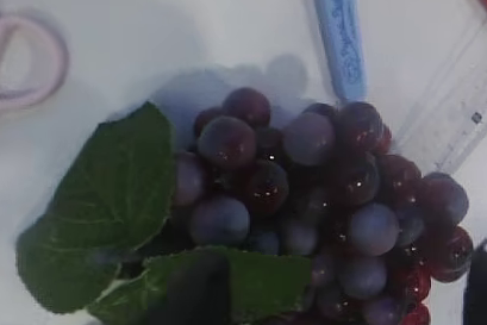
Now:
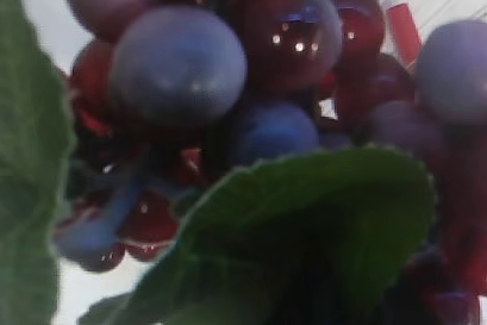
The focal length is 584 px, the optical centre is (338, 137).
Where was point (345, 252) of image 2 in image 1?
moved
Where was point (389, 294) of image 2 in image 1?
on the gripper
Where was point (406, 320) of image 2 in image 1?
on the gripper
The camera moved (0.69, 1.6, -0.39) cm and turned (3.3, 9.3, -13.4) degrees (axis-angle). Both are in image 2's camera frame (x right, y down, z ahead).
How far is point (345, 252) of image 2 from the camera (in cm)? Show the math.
Same point in image 1: it moved, so can't triangulate
Depth ≈ 10.1 cm
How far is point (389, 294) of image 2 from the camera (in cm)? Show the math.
Same point in image 1: it moves with the camera, so can't triangulate
Depth ≈ 9.6 cm
